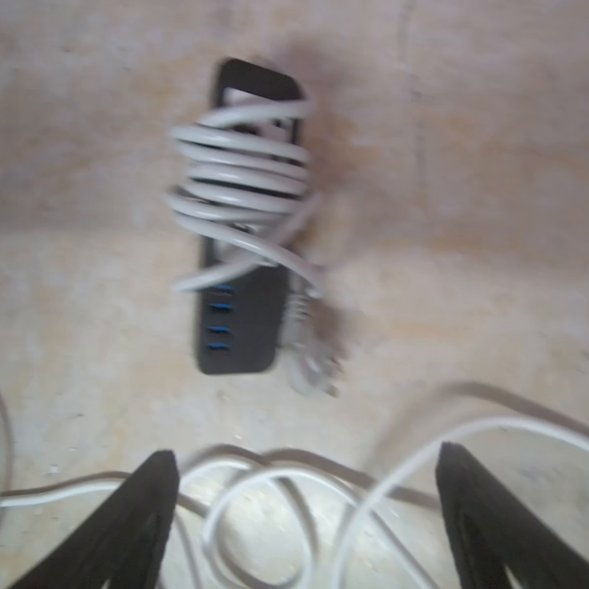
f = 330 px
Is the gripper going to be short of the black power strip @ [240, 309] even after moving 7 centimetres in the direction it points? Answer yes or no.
Yes
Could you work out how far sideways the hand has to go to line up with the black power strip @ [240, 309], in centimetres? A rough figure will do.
4 centimetres to the left
